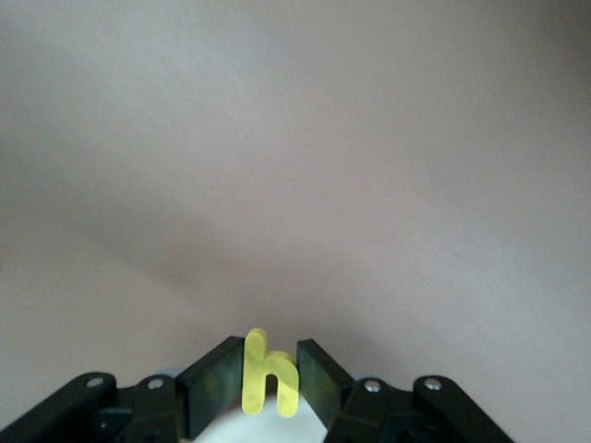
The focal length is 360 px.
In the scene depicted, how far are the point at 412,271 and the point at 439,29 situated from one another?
17.5 centimetres

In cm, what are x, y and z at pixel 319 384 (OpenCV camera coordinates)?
(0.8, 5.5, 12.2)

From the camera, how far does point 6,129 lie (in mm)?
229

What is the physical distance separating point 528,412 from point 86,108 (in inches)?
16.08

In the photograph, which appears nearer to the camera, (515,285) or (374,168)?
(374,168)

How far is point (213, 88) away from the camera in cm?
24.0

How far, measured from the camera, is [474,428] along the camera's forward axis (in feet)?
0.292

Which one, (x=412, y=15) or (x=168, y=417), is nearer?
(x=168, y=417)

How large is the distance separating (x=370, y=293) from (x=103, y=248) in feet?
0.631

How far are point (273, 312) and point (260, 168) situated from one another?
104mm

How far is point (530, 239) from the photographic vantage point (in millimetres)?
276

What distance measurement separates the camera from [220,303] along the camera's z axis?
0.841 ft

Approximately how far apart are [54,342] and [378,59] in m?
0.301

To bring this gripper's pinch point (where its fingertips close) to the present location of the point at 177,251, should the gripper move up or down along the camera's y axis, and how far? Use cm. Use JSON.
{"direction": "up", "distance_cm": 4.0}

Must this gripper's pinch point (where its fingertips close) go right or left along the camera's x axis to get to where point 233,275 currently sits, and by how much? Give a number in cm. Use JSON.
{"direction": "left", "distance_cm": 3.5}

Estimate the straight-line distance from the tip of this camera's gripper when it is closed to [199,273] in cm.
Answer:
10.9

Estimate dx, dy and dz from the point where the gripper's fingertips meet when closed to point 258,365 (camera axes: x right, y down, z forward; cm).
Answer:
(-0.5, -0.3, -2.2)

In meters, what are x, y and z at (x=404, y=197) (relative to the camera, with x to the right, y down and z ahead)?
(0.078, -0.019, 0.262)

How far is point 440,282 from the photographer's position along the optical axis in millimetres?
272

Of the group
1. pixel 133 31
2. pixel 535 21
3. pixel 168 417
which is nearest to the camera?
pixel 168 417

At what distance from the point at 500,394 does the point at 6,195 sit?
1.299 feet

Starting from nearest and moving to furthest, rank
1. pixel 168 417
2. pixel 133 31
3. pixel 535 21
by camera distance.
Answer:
pixel 168 417, pixel 133 31, pixel 535 21

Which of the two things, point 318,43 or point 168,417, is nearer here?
point 168,417

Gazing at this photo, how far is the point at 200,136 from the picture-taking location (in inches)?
9.53

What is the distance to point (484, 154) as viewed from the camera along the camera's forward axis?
0.868 feet

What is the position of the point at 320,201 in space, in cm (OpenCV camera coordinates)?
(1.6, -1.5, 25.6)

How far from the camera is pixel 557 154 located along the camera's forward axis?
0.888 ft
